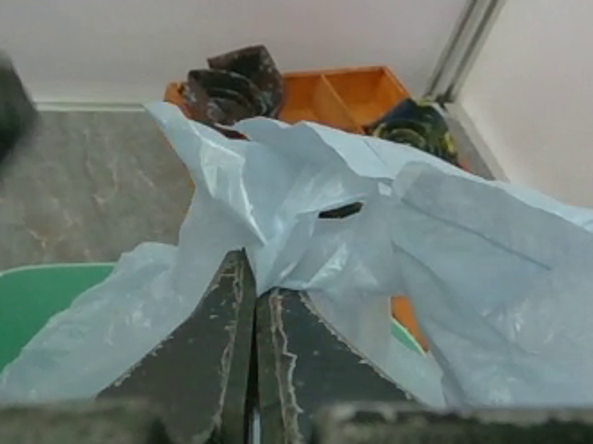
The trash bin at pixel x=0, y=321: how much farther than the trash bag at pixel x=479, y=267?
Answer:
Roughly 12.8 centimetres.
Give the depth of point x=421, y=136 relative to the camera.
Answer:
Roughly 77.9 centimetres.
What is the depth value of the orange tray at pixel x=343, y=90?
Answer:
Roughly 83.5 centimetres.
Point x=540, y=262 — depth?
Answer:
Roughly 17.4 centimetres.
